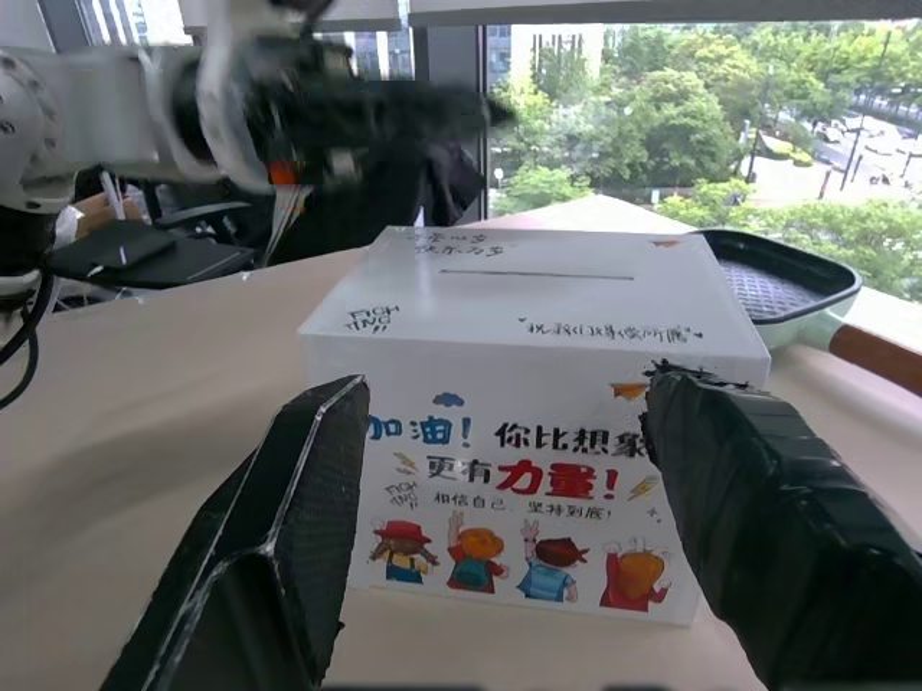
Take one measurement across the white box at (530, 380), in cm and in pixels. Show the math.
Actual size ≈ 17.6 cm
Edges: (507, 603), (547, 232)
Apparent size = √((547 - 507)² + (603 - 232)²) = 373 px
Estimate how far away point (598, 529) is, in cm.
22.8
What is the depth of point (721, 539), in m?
0.075
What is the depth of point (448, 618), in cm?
26.5
